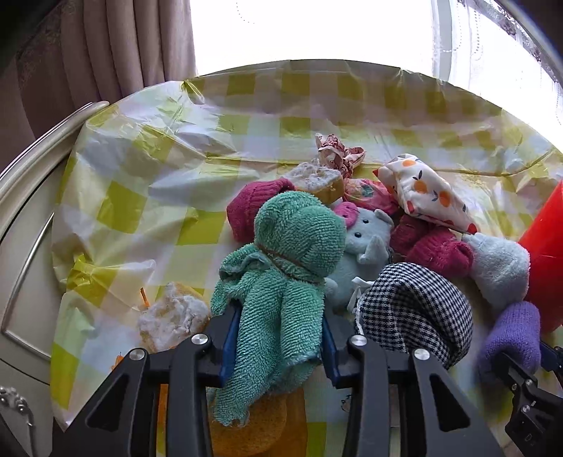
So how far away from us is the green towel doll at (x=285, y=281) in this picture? 3.9 inches
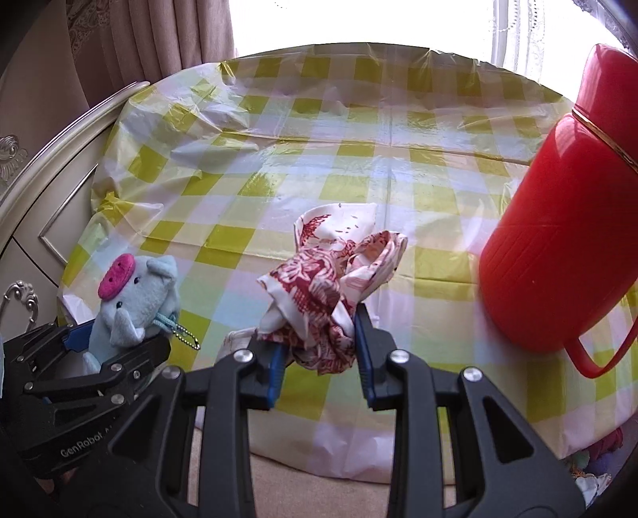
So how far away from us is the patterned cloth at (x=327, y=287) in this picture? 3.6 inches
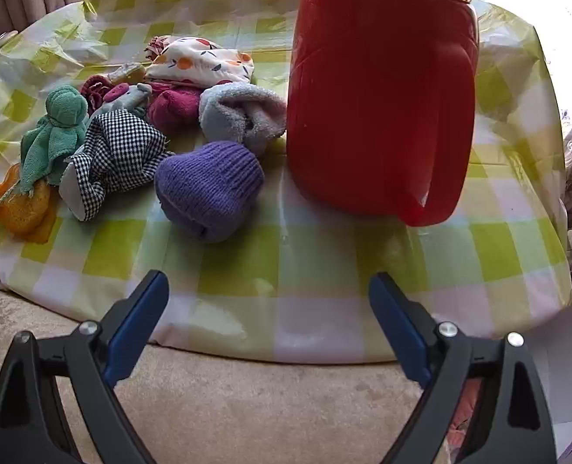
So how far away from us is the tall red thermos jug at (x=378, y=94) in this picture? 4.6 inches
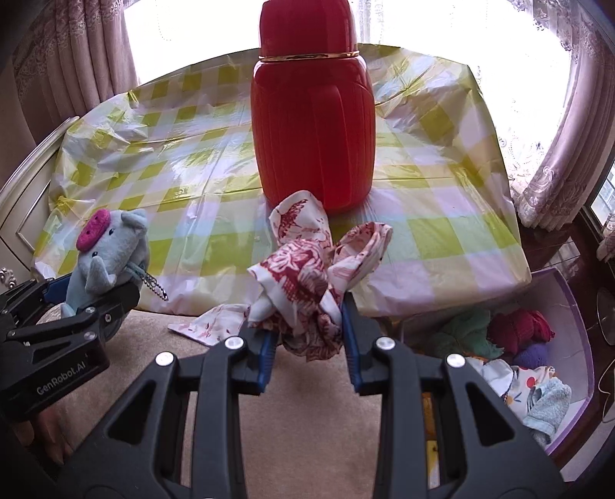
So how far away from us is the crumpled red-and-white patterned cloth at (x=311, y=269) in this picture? 3.8 inches
